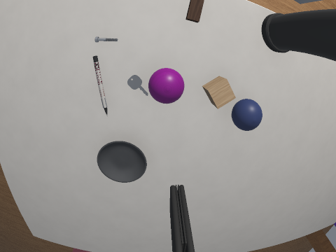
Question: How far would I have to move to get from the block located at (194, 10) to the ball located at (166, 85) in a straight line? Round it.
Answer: The real-world distance between the block located at (194, 10) and the ball located at (166, 85) is approximately 16 centimeters.

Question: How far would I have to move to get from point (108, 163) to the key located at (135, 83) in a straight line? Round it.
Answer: The real-world distance between point (108, 163) and the key located at (135, 83) is approximately 20 centimeters.

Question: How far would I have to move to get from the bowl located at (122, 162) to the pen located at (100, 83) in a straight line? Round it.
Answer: The real-world distance between the bowl located at (122, 162) and the pen located at (100, 83) is approximately 19 centimeters.

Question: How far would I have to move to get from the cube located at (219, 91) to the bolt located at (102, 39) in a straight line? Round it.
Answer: The real-world distance between the cube located at (219, 91) and the bolt located at (102, 39) is approximately 24 centimeters.

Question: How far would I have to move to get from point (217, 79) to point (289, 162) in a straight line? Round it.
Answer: The real-world distance between point (217, 79) and point (289, 162) is approximately 37 centimeters.

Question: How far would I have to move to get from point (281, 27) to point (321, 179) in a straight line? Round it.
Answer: The real-world distance between point (281, 27) and point (321, 179) is approximately 64 centimeters.

